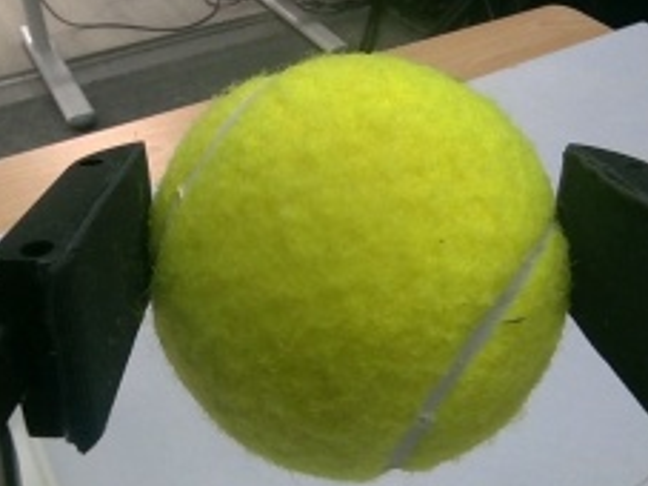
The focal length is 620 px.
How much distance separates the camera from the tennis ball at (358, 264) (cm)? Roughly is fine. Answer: 9 centimetres.
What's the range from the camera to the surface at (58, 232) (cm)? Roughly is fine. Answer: 8 centimetres.
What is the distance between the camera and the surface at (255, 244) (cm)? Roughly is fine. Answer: 9 centimetres.
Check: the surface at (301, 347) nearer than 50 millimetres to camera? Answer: No.
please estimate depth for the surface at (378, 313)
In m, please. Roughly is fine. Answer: 0.09 metres.
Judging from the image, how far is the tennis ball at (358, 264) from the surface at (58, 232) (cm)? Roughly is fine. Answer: 4 centimetres.
